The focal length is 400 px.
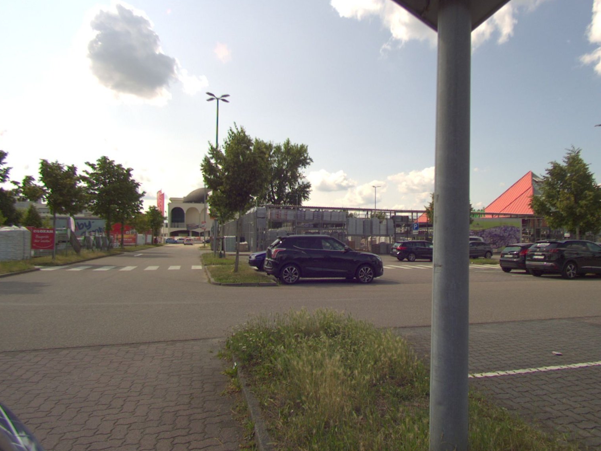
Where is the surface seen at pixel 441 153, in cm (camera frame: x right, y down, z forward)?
(88, -44, 243)

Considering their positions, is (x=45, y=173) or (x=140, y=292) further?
(x=45, y=173)

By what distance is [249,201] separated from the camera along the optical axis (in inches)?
616

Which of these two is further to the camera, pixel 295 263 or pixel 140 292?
pixel 295 263

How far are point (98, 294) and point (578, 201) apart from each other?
21.2 m

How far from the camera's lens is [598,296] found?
10.5 metres

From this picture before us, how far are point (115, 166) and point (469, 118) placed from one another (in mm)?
36028

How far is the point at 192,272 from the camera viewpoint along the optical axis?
57.3 ft

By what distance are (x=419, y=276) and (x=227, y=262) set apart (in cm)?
1041

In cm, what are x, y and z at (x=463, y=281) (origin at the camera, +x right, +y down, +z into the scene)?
(631, 211, 1507)

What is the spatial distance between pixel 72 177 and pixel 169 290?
13.8m

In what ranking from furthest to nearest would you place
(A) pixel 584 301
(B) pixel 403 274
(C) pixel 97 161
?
(C) pixel 97 161 > (B) pixel 403 274 > (A) pixel 584 301

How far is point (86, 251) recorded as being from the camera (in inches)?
1049

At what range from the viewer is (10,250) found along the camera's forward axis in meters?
19.9

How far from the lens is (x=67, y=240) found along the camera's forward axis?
2775cm

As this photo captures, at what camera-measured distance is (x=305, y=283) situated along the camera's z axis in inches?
541

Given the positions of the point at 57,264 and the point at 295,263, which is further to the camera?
the point at 57,264

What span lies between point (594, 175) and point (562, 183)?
64.9 inches

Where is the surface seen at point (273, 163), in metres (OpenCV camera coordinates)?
(-1.08, -2.42, 16.04)

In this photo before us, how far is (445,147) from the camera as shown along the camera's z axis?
2395mm

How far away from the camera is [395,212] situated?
4267 cm

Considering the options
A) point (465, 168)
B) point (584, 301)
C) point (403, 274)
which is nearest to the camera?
point (465, 168)

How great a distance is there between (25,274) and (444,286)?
15.3 m
